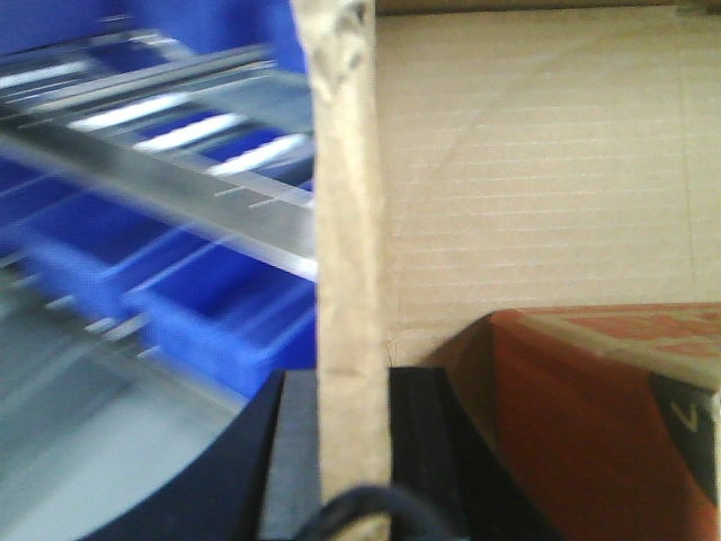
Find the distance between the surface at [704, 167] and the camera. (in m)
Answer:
0.269 m from the camera.
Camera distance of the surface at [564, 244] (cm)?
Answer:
Estimated at 26.7 cm.
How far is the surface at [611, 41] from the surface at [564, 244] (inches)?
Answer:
Close to 3.9 in.
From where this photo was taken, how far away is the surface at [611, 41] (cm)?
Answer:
I'd say 26.6 cm.
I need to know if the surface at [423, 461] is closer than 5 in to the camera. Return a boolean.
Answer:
True
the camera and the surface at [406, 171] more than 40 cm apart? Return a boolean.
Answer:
False
